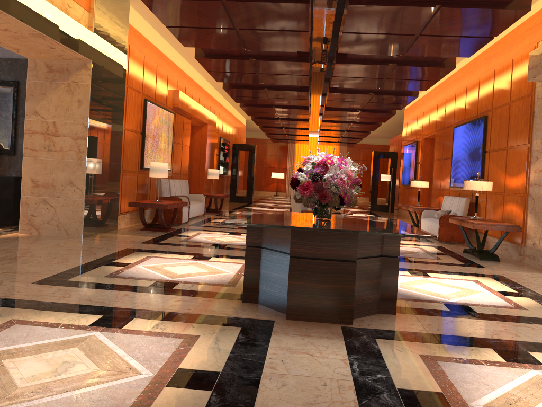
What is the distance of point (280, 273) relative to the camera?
3.87 metres

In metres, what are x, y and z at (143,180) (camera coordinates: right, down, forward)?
(-2.70, -0.09, 9.90)

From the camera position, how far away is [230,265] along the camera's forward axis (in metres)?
5.77

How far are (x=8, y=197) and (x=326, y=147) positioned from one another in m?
24.5

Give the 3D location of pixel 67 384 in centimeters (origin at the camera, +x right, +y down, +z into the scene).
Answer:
(-102, 100, 235)

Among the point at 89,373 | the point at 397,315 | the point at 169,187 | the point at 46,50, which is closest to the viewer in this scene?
the point at 89,373

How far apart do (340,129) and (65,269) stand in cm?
1547

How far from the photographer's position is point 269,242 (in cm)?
399

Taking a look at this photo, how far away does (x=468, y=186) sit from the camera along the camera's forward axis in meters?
7.81

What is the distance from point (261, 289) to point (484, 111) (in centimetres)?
731

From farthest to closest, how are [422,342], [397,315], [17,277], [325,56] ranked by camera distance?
[325,56]
[17,277]
[397,315]
[422,342]

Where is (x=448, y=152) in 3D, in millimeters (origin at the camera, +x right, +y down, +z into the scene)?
(4430, -795, 11736)

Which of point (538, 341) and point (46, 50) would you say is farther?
point (46, 50)

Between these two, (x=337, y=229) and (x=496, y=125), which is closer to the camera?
(x=337, y=229)

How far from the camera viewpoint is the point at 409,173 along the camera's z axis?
15801 millimetres

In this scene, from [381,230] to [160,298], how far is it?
1972 mm

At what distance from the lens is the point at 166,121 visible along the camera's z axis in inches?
437

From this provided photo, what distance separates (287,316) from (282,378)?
3.54 ft

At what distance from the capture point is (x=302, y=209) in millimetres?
8182

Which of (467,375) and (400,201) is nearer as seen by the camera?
(467,375)

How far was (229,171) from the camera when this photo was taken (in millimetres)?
20663

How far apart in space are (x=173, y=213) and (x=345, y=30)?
4758 millimetres

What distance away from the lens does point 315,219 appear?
424 centimetres
